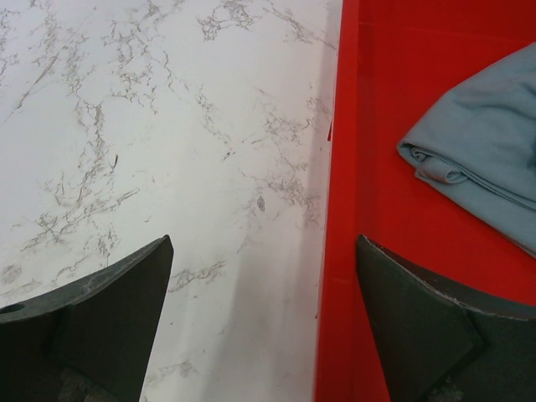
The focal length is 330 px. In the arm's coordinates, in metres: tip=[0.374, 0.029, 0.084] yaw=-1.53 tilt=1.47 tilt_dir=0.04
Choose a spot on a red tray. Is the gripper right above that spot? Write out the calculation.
Red tray: pixel (408, 49)
Going straight down, the gripper lands at: (259, 300)
Error right in the picture ≈ 0.160 m
Error up in the picture ≈ 0.270 m
Picture right, in the arm's axes = (cos(yaw), sin(yaw)) = (cos(-1.53), sin(-1.53)) = (0.041, -0.999)
Picture up, in the arm's axes = (-sin(yaw), cos(yaw)) = (0.999, 0.041)
Move = error right × picture right + error up × picture up = 0.160 × (0.041, -0.999) + 0.270 × (0.999, 0.041) = (0.276, -0.149) m
New position = tip + move = (0.374, 0.029) + (0.276, -0.149) = (0.650, -0.120) m
Distance to move = √(0.276² + (-0.149)²) = 0.314 m
Lined up (within 0.02 m)? 0.314 ≥ 0.02, so no
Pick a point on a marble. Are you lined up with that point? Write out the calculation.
Marble: pixel (173, 117)
Going straight down, the gripper lands at: (259, 300)
Error right in the picture ≈ -0.078 m
Error up in the picture ≈ 0.164 m
Picture right, in the arm's axes = (cos(yaw), sin(yaw)) = (cos(-1.53), sin(-1.53)) = (0.041, -0.999)
Picture up, in the arm's axes = (-sin(yaw), cos(yaw)) = (0.999, 0.041)
Move = error right × picture right + error up × picture up = -0.078 × (0.041, -0.999) + 0.164 × (0.999, 0.041) = (0.161, 0.085) m
New position = tip + move = (0.374, 0.029) + (0.161, 0.085) = (0.535, 0.114) m
Distance to move = √(0.161² + 0.085²) = 0.182 m
Lined up (within 0.02 m)? 0.182 ≥ 0.02, so no
